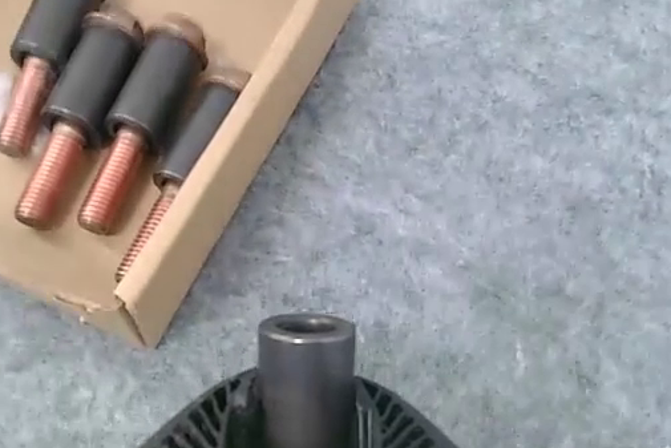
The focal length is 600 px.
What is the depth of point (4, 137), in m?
0.181
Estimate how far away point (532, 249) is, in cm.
19.2
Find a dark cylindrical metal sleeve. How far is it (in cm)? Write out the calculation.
Pixel: (306, 358)
Opposite edges: (264, 414), (353, 416)
Apparent size = sqrt((353 - 264)^2 + (416 - 414)^2) = 89 px
Real size ≈ 1.8 cm
Distance = focal length * real size / apparent size = 600 * 1.8 / 89 = 12.1 cm
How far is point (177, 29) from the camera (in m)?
0.191
